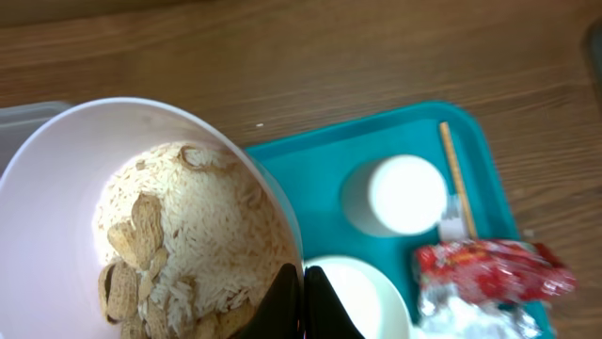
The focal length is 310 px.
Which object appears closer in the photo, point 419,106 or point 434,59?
point 419,106

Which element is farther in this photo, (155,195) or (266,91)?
(266,91)

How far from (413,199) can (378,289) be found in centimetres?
9.5

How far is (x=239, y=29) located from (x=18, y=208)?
10.79 inches

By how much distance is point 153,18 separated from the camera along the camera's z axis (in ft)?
1.073

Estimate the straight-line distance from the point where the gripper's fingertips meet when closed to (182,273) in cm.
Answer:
6.6

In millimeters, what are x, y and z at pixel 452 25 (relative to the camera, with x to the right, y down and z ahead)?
(162, -156, 326)

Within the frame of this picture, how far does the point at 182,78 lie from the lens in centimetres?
32.0

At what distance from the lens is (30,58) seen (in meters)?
0.319

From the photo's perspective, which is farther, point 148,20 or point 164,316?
point 148,20

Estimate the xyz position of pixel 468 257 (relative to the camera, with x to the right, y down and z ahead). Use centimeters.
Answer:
(13.9, 7.2, 25.3)

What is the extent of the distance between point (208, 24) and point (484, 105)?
30.4 centimetres

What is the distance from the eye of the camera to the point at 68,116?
0.103 meters

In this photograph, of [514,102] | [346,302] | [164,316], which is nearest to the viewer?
[164,316]

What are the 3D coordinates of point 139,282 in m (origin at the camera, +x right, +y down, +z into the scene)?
(-0.071, 0.049, 0.133)

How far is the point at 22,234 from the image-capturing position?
112 mm

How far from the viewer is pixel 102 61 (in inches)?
12.64

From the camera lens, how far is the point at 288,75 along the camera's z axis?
320mm

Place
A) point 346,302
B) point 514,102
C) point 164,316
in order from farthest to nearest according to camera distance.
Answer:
point 514,102
point 346,302
point 164,316

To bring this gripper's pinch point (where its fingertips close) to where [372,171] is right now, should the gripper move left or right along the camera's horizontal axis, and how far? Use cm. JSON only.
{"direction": "right", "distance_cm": 5.3}

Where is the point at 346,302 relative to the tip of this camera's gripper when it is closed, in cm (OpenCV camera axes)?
(4.2, 8.7, 18.4)

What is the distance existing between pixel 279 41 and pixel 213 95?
0.091m

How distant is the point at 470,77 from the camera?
12.55 inches

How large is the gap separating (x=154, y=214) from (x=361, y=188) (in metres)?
0.150

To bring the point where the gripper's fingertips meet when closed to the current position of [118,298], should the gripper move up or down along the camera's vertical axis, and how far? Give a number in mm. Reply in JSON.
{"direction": "down", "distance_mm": 21}

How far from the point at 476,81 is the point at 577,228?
17.6cm

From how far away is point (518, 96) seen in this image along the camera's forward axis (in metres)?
0.316
